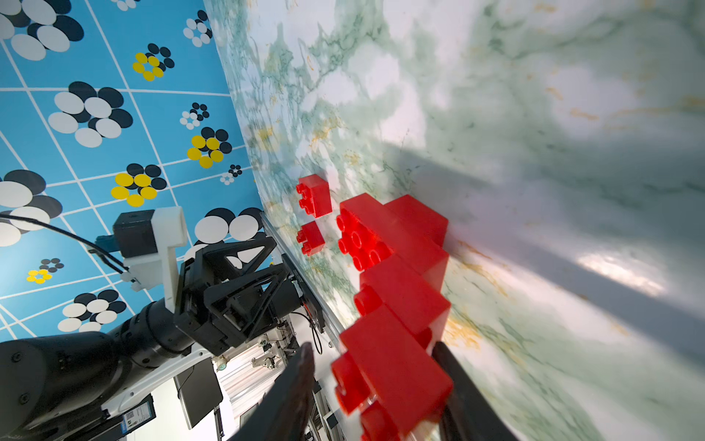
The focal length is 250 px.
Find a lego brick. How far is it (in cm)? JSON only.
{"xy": [312, 187], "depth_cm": 23.0}
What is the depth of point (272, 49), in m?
0.24
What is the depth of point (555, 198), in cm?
8.4
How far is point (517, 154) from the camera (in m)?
0.09
